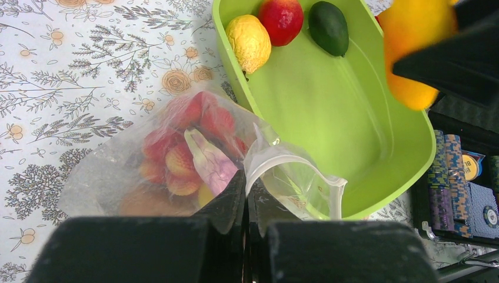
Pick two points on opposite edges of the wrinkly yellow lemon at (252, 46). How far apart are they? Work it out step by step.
Actual size ≈ 7.3 cm
Edge pixels: (239, 16), (261, 66)
Size in the image = √((261 − 239)² + (66 − 16)²) = 55 px
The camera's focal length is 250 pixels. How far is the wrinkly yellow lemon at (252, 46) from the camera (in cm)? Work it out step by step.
Distance from the camera = focal length × actual size / size in the image = 250 × 7.3 / 55 = 33.2 cm
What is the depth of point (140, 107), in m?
0.334
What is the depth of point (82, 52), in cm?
32.7
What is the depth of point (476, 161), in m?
0.497
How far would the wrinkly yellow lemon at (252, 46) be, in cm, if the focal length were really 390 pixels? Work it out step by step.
Distance from the camera = focal length × actual size / size in the image = 390 × 7.3 / 55 = 51.8 cm
